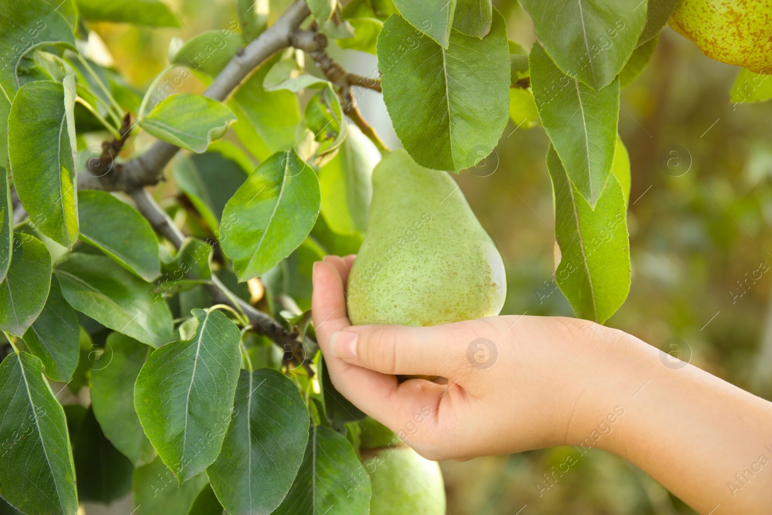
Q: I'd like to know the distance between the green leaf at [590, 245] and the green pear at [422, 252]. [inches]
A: 2.9 in
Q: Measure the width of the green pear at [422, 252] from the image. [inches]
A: 2.6 in
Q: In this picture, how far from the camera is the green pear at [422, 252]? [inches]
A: 13.0 in
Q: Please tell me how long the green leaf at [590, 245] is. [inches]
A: 3.1 in
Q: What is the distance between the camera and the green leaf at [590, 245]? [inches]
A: 12.4 in
